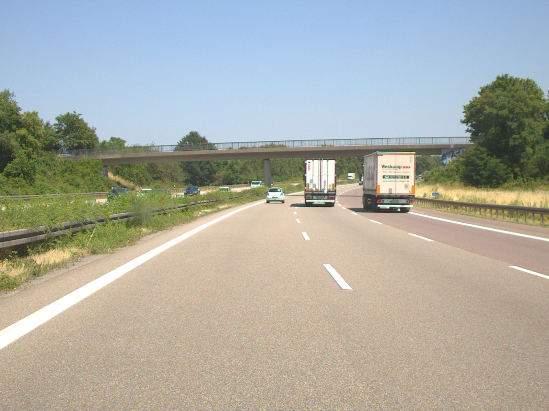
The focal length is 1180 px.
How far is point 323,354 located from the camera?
11.0 metres

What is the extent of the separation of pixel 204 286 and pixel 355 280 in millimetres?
3052

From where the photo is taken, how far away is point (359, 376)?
9.72 metres

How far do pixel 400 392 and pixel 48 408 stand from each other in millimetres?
2662

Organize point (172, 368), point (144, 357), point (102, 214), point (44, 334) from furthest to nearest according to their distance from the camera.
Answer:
point (102, 214)
point (44, 334)
point (144, 357)
point (172, 368)

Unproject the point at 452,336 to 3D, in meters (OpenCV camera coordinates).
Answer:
(1.90, 1.39, 12.58)

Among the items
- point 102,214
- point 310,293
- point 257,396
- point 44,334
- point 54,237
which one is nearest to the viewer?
point 257,396

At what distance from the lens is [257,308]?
1530 centimetres

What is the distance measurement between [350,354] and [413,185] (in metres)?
66.1

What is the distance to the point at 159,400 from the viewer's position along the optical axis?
339 inches

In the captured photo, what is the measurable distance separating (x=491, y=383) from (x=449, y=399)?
0.87 metres

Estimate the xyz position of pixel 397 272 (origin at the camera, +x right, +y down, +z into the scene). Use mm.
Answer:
(2315, 1260, 22224)

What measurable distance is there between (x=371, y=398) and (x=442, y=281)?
11591 mm

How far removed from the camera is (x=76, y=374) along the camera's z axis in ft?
31.9

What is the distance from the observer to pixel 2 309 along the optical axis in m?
14.8

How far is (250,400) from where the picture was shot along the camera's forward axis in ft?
28.0

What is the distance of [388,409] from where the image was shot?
8333 mm

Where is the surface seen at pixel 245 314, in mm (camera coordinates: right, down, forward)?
(-353, 1342, 14556)

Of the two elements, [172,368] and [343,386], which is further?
[172,368]

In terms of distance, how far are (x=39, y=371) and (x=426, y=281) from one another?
11.2 metres

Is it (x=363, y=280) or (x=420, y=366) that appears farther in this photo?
(x=363, y=280)

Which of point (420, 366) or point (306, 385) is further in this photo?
point (420, 366)

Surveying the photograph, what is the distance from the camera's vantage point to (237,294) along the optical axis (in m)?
17.2
